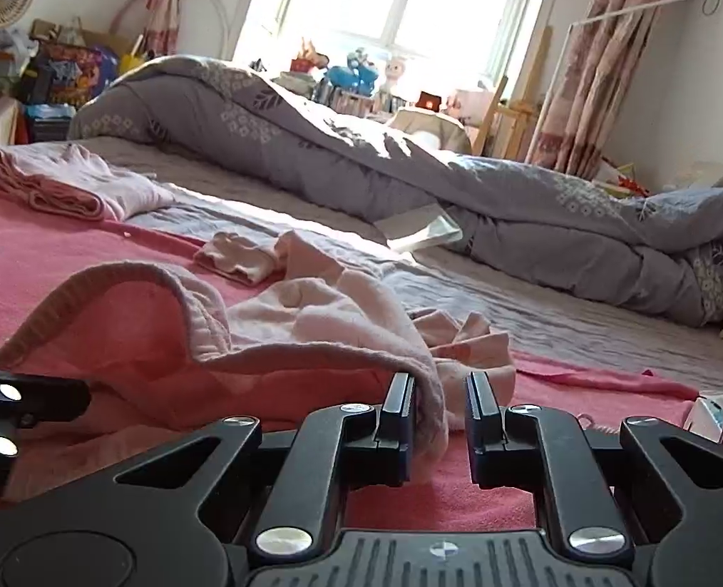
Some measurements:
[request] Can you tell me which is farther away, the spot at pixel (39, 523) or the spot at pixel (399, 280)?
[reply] the spot at pixel (399, 280)
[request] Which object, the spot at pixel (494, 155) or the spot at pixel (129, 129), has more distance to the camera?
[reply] The farther one is the spot at pixel (494, 155).
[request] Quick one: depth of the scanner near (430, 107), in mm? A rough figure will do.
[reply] I don't see any scanner in this image.
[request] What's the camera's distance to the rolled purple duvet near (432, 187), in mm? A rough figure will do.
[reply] That's 1055 millimeters.
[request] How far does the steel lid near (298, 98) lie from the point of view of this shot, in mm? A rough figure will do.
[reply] I don't see a steel lid.
